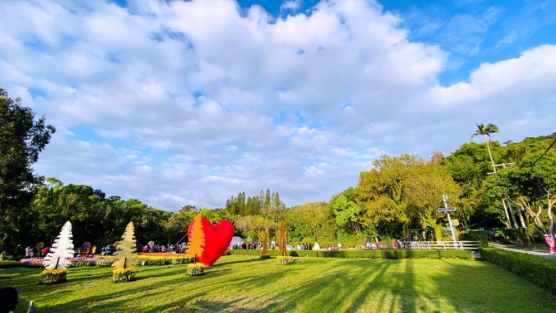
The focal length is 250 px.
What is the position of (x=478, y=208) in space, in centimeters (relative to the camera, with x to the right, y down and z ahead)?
(2725, 705, 3456)

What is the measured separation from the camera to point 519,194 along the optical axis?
20.0 meters

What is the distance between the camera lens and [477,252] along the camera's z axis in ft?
66.4

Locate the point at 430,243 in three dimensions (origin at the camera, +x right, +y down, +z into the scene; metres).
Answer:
(15.14, 8.66, 25.38)

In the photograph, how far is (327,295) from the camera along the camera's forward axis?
8.85m

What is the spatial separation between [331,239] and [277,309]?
129 ft

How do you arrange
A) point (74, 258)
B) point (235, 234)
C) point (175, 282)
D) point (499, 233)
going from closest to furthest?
point (175, 282), point (74, 258), point (499, 233), point (235, 234)

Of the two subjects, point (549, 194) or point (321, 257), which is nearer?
point (549, 194)

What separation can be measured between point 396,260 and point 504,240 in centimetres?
1986

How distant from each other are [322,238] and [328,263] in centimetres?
2721

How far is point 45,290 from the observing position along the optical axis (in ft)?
33.5

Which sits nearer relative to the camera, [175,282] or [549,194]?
[175,282]

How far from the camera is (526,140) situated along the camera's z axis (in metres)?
37.8

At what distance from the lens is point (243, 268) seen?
1762 centimetres

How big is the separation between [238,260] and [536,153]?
2573 cm

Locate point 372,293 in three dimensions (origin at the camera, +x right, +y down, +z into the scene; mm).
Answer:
(3347, 4848, 9055)

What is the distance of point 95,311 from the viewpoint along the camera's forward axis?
7.30m

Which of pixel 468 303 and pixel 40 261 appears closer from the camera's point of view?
pixel 468 303

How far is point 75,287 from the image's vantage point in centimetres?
1087

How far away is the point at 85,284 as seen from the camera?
1153 cm

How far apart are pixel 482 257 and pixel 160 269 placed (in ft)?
75.6

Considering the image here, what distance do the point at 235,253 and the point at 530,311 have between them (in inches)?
1215

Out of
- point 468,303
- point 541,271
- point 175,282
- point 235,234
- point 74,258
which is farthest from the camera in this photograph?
point 235,234
